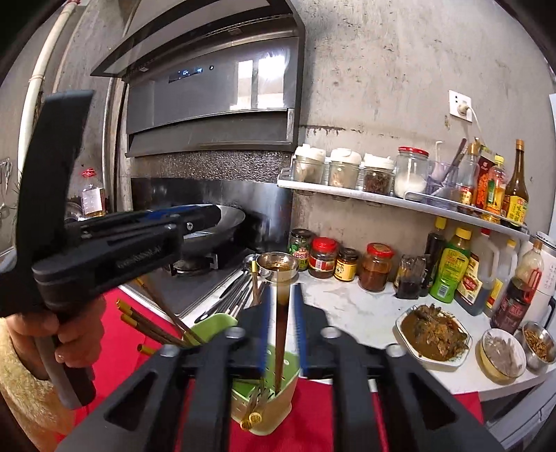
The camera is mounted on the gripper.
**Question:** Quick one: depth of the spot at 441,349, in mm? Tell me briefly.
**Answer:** I'd estimate 319 mm.

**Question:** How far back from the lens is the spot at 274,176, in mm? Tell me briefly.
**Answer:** About 681 mm from the camera.

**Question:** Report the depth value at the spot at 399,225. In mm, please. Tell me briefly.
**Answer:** The spot at 399,225 sits about 584 mm away.

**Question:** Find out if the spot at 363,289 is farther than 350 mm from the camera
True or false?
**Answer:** True

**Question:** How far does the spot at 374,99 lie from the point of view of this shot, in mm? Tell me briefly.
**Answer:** Roughly 491 mm from the viewpoint.

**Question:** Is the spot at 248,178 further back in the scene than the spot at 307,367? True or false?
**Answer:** True

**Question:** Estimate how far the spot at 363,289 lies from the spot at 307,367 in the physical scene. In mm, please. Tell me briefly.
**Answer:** Just about 605 mm.

